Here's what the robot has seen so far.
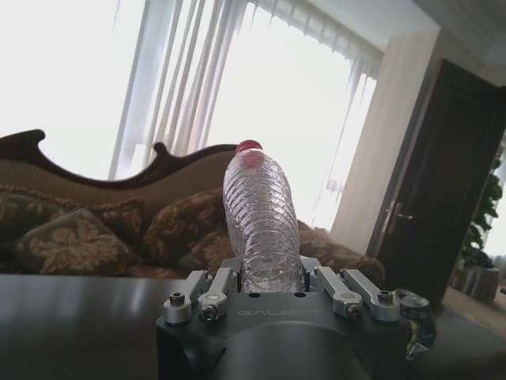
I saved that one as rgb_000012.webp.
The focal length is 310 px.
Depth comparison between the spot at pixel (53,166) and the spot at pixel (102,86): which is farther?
The spot at pixel (102,86).
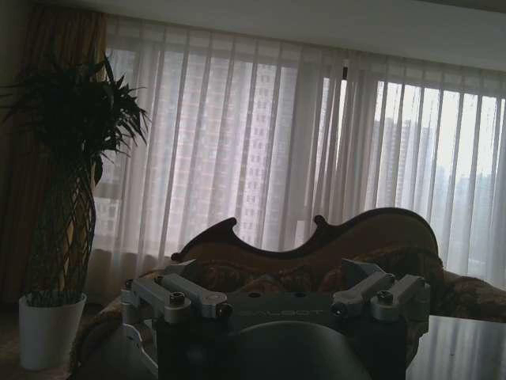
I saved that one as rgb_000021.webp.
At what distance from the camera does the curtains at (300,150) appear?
2.57 meters.
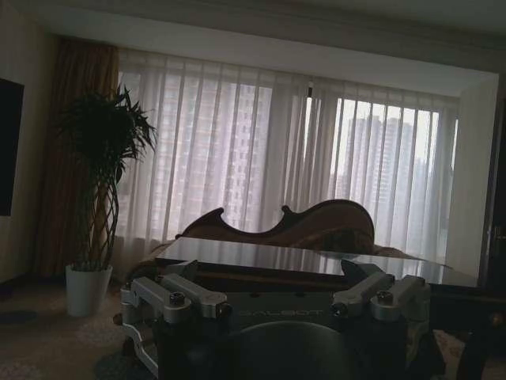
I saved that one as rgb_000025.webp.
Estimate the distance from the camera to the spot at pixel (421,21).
2.34 meters.
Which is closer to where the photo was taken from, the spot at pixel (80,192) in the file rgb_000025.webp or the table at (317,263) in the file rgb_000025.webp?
The table at (317,263) in the file rgb_000025.webp.
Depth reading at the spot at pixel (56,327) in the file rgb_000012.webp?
0.36 meters.
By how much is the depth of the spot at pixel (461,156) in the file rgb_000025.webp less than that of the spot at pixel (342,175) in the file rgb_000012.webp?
0.48 meters.
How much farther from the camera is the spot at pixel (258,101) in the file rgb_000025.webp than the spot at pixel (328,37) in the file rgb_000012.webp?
0.45 meters.
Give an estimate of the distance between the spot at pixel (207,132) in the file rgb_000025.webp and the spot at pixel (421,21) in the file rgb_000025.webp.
2.05 meters.
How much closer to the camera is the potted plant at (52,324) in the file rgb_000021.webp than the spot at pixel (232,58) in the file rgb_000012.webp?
0.76 meters.
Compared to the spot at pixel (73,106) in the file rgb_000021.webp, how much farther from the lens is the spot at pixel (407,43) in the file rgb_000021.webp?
0.58 meters.
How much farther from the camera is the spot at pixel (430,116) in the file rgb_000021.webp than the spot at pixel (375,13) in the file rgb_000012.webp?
0.46 meters.
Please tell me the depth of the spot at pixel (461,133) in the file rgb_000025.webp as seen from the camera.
2.84 meters.
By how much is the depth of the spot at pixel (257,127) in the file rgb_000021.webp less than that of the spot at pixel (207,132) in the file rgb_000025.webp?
0.63 meters.
